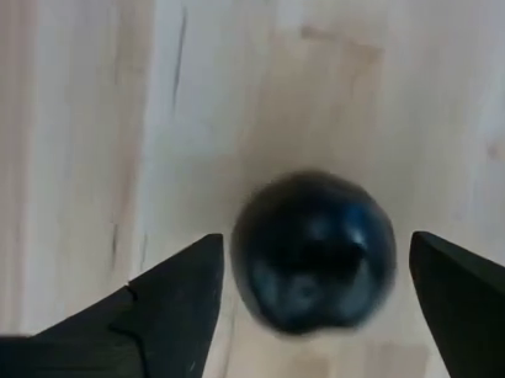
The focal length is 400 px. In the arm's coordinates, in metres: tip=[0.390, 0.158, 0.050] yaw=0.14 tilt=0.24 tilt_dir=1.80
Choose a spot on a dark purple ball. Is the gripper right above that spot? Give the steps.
Dark purple ball: pixel (314, 253)
Where the gripper would land: (322, 240)
Gap right in the picture ≈ -0.003 m
Gap up in the picture ≈ -0.004 m
Picture right, in the arm's axes = (cos(yaw), sin(yaw)) = (cos(0.14), sin(0.14)) = (0.990, 0.140)
Picture up, in the arm's axes = (-sin(yaw), cos(yaw)) = (-0.140, 0.990)
Move = gap right × picture right + gap up × picture up = -0.003 × (0.990, 0.140) + (-0.004) × (-0.140, 0.990) = (-0.002, -0.004) m
New position = tip + move = (0.390, 0.158) + (-0.002, -0.004) = (0.388, 0.154) m
Length of the move = √((-0.002)² + (-0.004)²) = 0.004 m
Lined up (within 0.02 m)? 0.004 < 0.02, so yes
